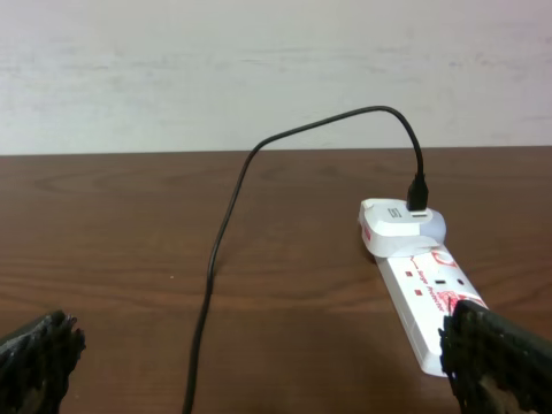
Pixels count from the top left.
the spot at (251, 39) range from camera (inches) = 21.0
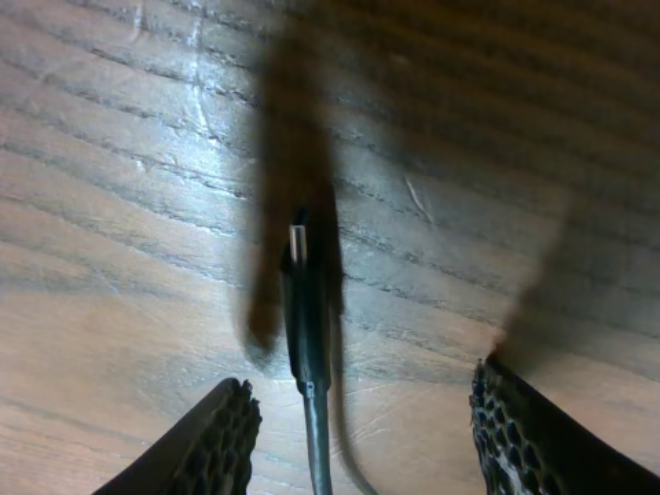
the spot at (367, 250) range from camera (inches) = 2.9
